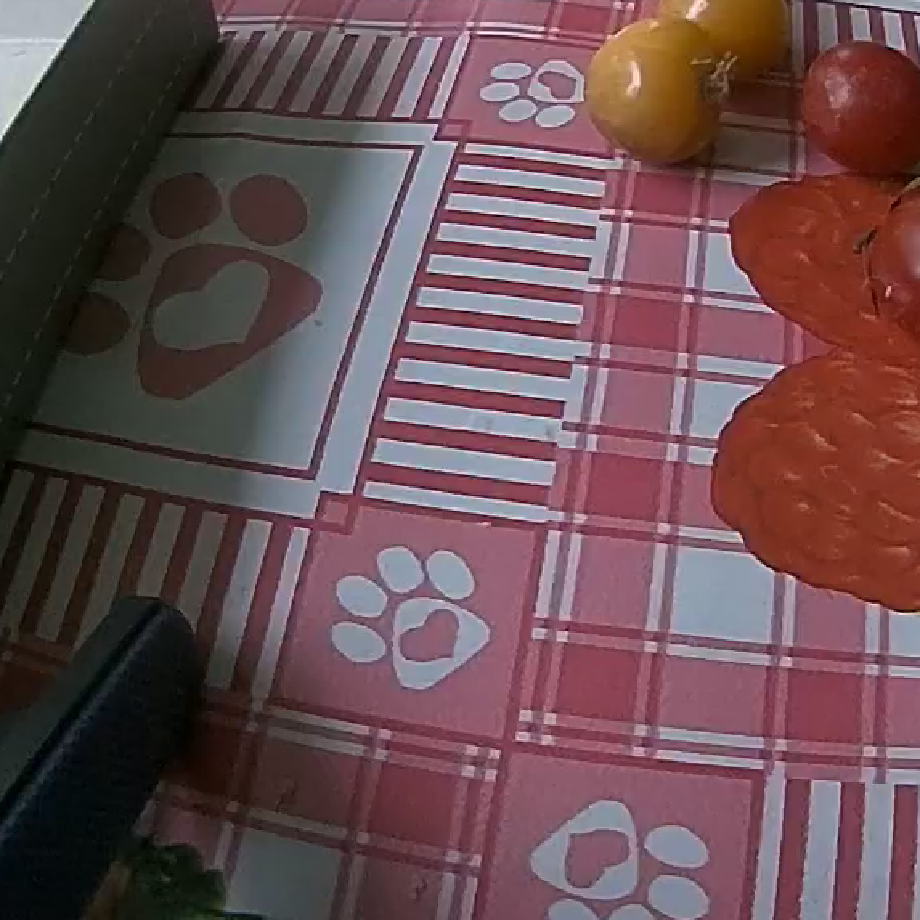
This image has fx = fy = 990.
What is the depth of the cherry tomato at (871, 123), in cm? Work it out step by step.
Real size ≈ 2.1 cm
Endpoints: (871, 42), (871, 174)
Apparent size = 174 - 42 = 132 px
Depth = focal length * real size / apparent size = 990 * 2.1 / 132 = 15.8 cm
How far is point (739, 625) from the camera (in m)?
0.116
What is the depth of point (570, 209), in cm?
15.4
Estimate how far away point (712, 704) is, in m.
0.110
